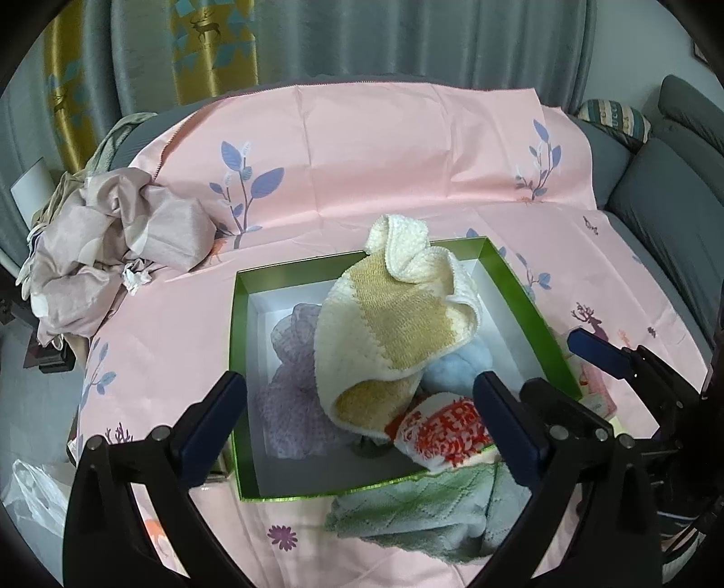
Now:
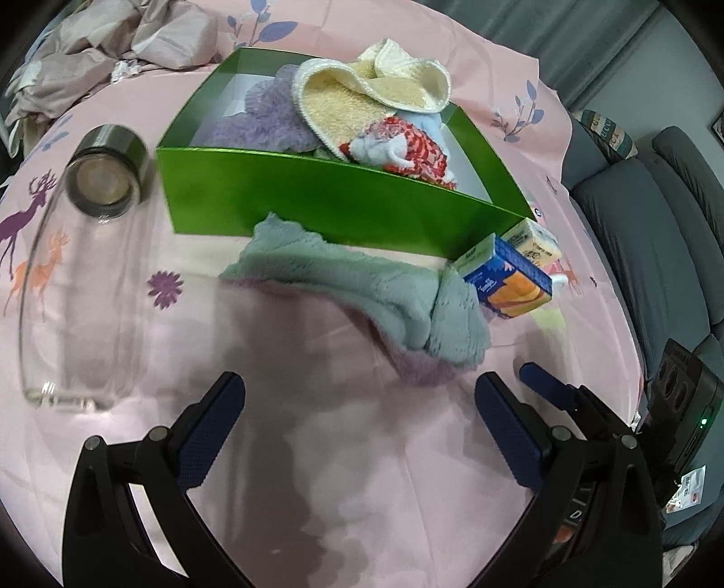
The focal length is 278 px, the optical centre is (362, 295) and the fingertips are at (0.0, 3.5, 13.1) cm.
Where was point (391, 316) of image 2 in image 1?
[456, 528]
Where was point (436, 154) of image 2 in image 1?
[473, 434]
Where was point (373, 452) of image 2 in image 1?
out of view
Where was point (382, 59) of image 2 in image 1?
[392, 249]
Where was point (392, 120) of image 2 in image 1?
[426, 440]
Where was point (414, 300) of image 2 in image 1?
[472, 508]
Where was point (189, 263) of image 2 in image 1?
[293, 519]
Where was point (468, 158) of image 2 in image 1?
[509, 308]
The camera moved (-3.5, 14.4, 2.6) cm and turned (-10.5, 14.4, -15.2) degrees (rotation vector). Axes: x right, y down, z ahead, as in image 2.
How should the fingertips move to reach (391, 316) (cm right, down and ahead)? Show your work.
Same point in image 1: (456, 528)
Lens distortion: too large to triangulate
Estimated depth ≈ 15.4 cm
Right of the camera = (x - centre x) * depth / focal length = (391 - 362) * 15.4 / 278 = 1.6 cm
Down from the camera = (y - centre y) * depth / focal length = (316 - 295) * 15.4 / 278 = 1.2 cm
Offset = (right, down, depth) - fingertips = (1.6, 1.2, 15.4) - (0.0, 3.5, 13.1) = (1.6, -2.3, 2.3) cm
If I closed now, would that point be between the fingertips? no
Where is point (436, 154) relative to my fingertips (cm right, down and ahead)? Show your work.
Same point in image 1: (473, 434)
Lens distortion: too large to triangulate
Estimated depth ≈ 14.0 cm
Right of the camera ≈ 4.2 cm
Down from the camera ≈ -8.1 cm
Offset = (right, down, depth) - fingertips = (4.2, -8.1, 14.0) - (0.0, 3.5, 13.1) = (4.2, -11.6, 0.9) cm
If I closed now, would that point be between the fingertips? no
